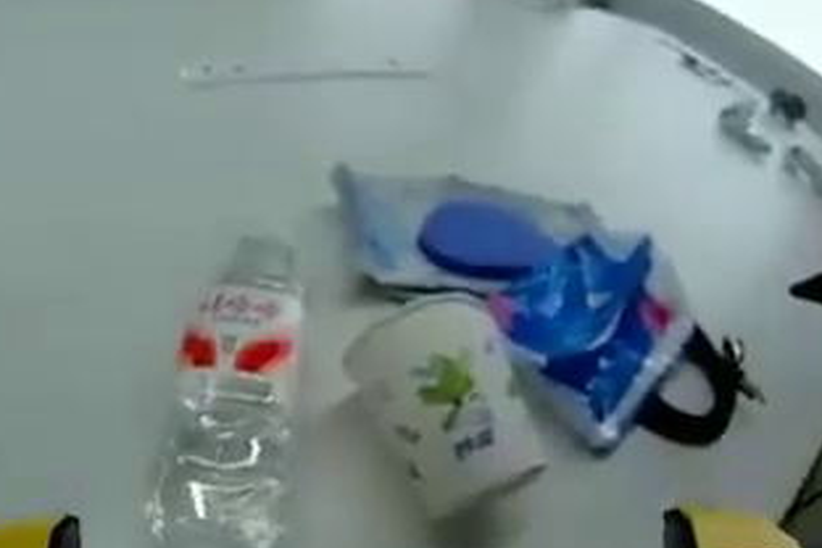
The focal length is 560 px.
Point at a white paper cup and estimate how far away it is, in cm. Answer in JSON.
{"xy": [433, 372], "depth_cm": 22.0}
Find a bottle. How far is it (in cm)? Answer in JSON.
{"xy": [222, 475], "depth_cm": 18.7}
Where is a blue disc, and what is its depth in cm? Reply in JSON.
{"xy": [472, 238], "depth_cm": 37.4}
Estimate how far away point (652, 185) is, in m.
0.553
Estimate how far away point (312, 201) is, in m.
0.391
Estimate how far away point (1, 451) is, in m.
0.207
